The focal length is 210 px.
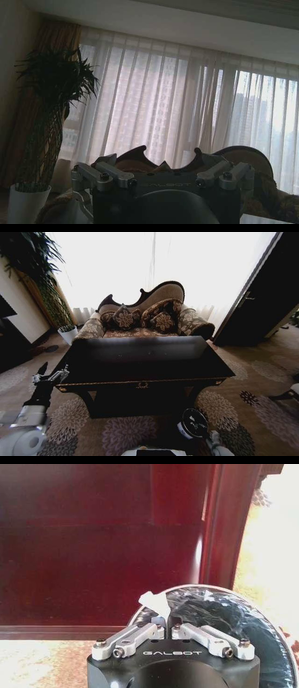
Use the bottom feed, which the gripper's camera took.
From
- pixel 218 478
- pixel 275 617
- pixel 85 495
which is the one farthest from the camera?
pixel 85 495

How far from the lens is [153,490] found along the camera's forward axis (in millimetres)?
734

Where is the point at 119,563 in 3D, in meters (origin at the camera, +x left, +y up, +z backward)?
(0.097, 0.041, -0.700)

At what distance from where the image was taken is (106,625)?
1.807 feet

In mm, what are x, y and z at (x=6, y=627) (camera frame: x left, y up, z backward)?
(388, -140, -585)

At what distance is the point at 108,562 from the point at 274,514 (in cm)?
83.4

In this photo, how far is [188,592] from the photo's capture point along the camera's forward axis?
1.192 feet

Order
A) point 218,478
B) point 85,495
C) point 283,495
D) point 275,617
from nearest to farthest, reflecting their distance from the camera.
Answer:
point 218,478 < point 275,617 < point 85,495 < point 283,495

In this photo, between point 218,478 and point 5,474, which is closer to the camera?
point 218,478

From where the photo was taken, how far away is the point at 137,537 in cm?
78.4

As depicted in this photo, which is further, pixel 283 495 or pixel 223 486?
pixel 283 495

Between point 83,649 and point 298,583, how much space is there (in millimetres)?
719

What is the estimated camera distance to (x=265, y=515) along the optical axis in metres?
1.005

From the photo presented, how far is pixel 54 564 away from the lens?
0.708m

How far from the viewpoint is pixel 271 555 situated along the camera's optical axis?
0.814m

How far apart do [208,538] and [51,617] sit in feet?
1.475

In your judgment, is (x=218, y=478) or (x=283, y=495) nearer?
(x=218, y=478)

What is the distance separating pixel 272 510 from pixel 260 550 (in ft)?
1.123

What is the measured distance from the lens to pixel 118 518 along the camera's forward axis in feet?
2.668

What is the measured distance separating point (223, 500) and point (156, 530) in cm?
47.2

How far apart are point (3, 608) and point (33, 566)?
0.542 feet

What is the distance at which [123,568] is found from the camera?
0.684 metres

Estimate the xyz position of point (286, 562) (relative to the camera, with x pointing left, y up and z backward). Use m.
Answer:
(-0.512, 0.049, -0.782)
